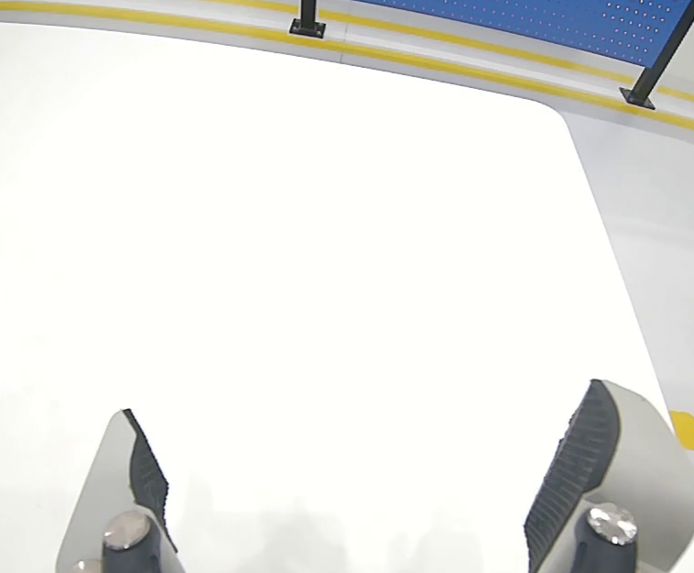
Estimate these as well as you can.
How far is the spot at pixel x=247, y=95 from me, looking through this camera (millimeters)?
404
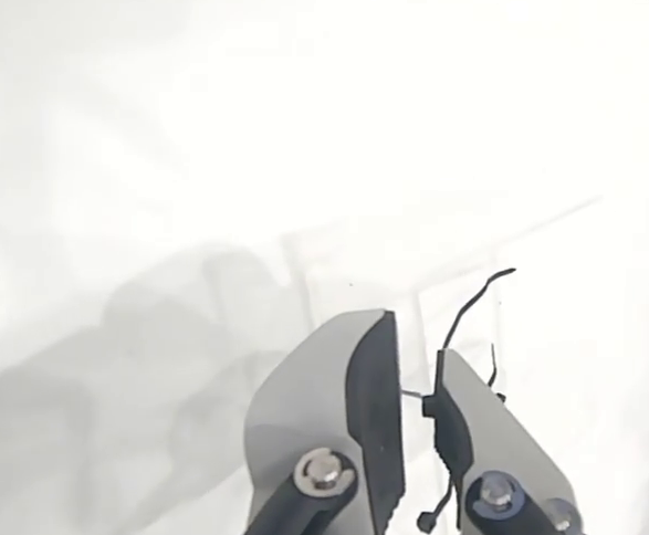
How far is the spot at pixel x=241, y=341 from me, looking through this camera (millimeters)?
139
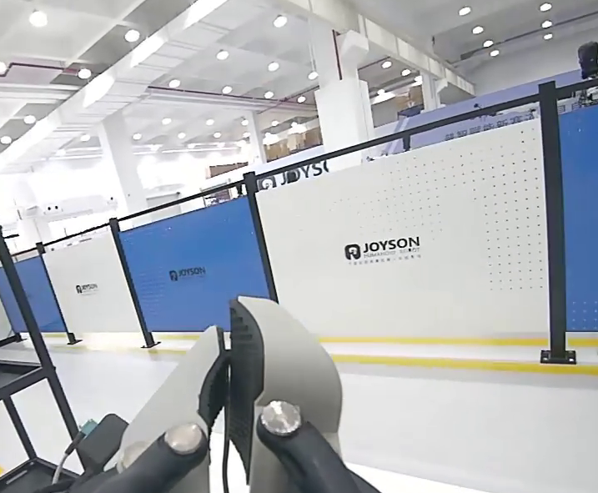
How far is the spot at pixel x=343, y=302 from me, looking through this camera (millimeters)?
2229
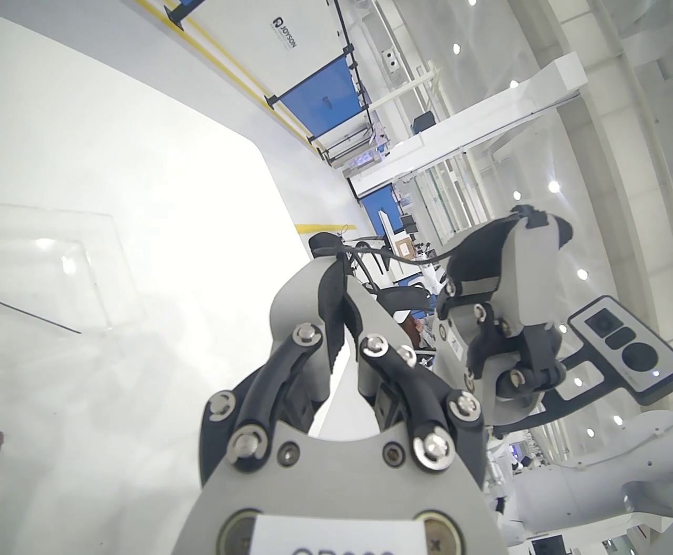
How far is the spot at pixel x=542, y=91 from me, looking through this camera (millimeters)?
2994
